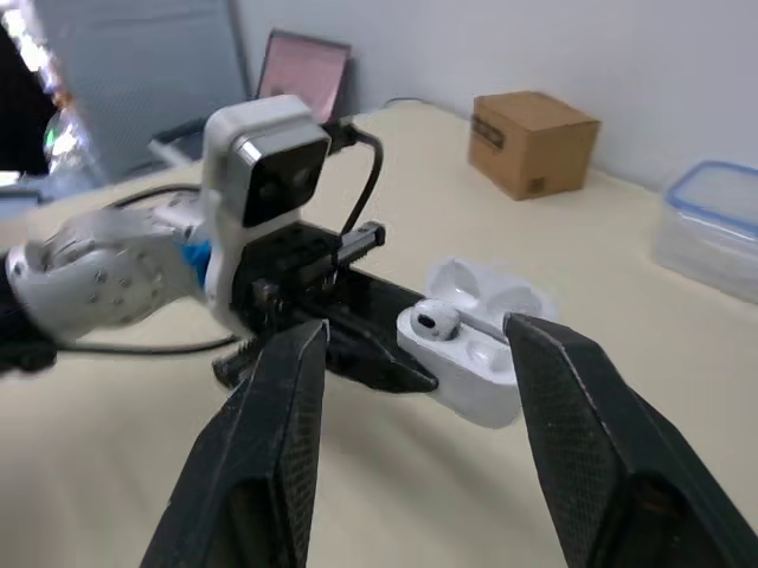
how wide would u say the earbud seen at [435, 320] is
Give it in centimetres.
Maybe 1.7 centimetres.
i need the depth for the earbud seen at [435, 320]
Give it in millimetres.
Roughly 164 millimetres from the viewpoint.
